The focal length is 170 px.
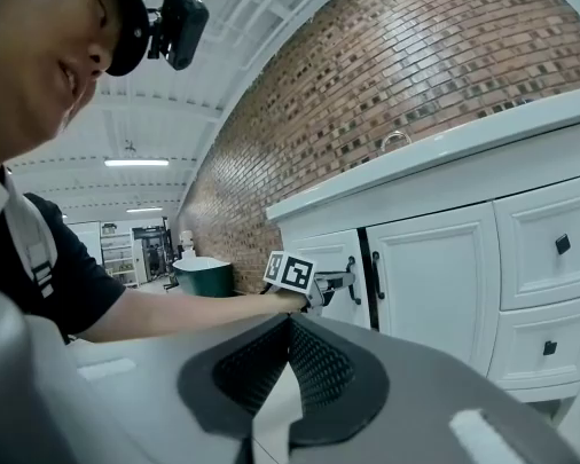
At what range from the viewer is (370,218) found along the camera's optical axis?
1.377 feet

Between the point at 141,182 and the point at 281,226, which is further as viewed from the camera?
the point at 141,182

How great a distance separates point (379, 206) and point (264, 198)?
1294 millimetres

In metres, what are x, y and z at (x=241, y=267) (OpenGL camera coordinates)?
(-0.621, -0.455, -2.144)

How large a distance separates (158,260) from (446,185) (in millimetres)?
5971

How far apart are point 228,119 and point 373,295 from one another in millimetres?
2556

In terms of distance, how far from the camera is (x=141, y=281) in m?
4.09

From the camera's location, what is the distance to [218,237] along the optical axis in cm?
264.7

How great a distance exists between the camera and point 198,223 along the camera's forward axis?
11.684 feet

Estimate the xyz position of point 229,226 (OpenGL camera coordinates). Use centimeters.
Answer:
(-80.8, 7.6, -225.4)

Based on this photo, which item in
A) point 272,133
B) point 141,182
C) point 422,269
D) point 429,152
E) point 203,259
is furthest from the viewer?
point 141,182

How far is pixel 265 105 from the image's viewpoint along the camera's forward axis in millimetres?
1409

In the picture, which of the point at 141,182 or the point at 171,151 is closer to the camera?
the point at 171,151

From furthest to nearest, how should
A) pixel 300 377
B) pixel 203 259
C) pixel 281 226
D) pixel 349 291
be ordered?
pixel 203 259 > pixel 281 226 > pixel 349 291 > pixel 300 377

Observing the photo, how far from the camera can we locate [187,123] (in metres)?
2.28

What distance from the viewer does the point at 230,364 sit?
0.06 m

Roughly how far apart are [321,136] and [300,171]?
27.9 centimetres

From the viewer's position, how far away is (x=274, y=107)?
4.326 ft

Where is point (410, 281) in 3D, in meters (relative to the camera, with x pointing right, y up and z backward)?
(0.285, -0.117, -0.353)

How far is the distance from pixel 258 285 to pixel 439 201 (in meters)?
1.84

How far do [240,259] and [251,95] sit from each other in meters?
1.93

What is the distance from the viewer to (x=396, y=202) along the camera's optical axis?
1.205 feet

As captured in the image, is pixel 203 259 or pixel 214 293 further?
pixel 203 259
